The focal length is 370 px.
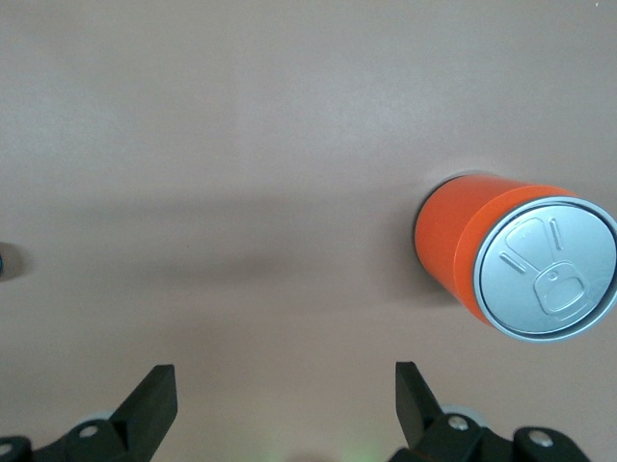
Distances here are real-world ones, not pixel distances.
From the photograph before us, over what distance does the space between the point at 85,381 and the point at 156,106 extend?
1.613 feet

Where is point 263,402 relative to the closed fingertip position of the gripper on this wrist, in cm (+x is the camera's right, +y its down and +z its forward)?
(-7.3, 24.4, 49.8)

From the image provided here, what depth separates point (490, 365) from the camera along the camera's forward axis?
64.6 cm

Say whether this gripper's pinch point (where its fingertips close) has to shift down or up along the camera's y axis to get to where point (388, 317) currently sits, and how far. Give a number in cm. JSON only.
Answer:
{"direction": "down", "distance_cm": 8.2}

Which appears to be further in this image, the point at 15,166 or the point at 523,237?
the point at 15,166

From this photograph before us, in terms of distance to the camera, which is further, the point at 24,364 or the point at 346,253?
the point at 24,364

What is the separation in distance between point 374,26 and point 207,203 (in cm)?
35.8

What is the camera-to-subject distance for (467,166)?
57.0 centimetres

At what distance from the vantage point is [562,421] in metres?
0.67

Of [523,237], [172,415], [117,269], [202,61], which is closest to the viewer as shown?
[172,415]

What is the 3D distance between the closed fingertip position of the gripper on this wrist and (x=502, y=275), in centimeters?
31.8

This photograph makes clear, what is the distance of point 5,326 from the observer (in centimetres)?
62.5

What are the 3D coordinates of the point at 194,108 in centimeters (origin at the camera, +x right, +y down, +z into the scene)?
(-17.3, -18.4, 55.1)

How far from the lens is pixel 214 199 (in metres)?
0.58

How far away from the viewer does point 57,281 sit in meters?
0.61

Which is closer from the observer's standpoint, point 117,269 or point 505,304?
point 505,304

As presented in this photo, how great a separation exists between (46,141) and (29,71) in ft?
0.33

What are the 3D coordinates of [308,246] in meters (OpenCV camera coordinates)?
(-0.003, 0.023, 0.598)

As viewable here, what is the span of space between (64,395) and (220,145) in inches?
20.73

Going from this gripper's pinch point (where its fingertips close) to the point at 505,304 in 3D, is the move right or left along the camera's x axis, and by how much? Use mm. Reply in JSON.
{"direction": "right", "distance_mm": 223}

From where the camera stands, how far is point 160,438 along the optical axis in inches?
5.43

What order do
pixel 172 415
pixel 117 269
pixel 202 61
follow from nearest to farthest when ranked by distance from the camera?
pixel 172 415 < pixel 202 61 < pixel 117 269

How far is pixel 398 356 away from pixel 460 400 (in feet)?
0.48

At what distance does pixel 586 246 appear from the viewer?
38.9cm

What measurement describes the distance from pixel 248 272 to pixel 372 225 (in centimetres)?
21.4

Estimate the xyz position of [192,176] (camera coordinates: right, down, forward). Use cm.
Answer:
(-18.2, -8.6, 57.2)

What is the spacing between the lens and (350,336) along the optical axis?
2.077 feet
